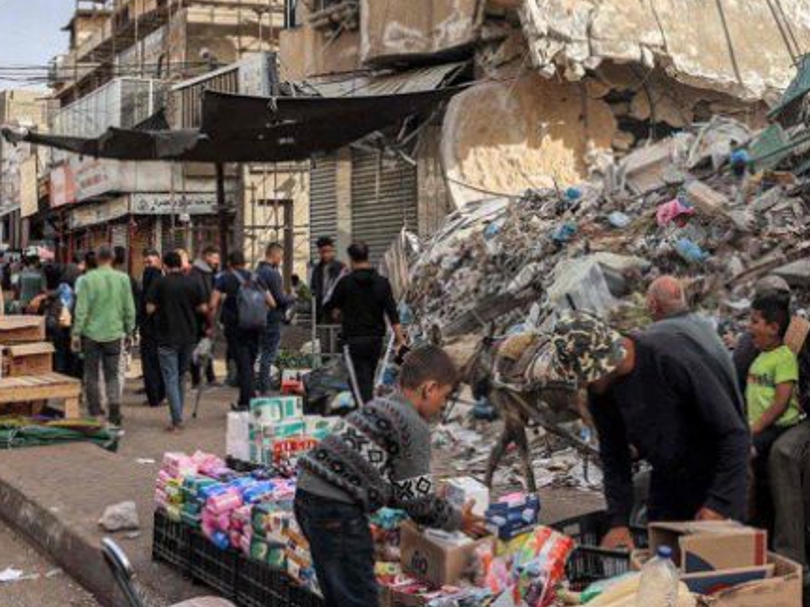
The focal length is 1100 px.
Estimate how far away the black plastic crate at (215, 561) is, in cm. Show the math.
Opposite edges: (194, 532), (232, 599)
Actual span: about 38.2 cm
Span in the image = sqrt((232 - 194)^2 + (599 - 532)^2) = 77 px
Distance from the camera = focal length * actual span / span in the image = 1100 * 38.2 / 77 = 545.7 cm
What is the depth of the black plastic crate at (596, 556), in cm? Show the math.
Opposite edges: (564, 566), (647, 539)
Actual span: about 33.6 cm
Span in the image = sqrt((647 - 564)^2 + (566 - 539)^2) = 87 px
Distance from the camera = focal length * actual span / span in the image = 1100 * 33.6 / 87 = 424.8 cm
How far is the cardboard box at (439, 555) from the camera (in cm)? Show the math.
Opposite edges: (398, 555), (478, 555)
Actual span: about 28.6 cm
Span in the image = 478 - 398 = 80 px
Distance from the camera = focal length * actual span / span in the image = 1100 * 28.6 / 80 = 393.2 cm
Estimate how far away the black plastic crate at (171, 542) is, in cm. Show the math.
Opposite edges: (156, 509), (186, 575)
Actual span: about 39.4 cm
Span in the image = sqrt((186 - 156)^2 + (575 - 509)^2) = 72 px
Distance from the camera = focal length * actual span / span in the image = 1100 * 39.4 / 72 = 601.9 cm
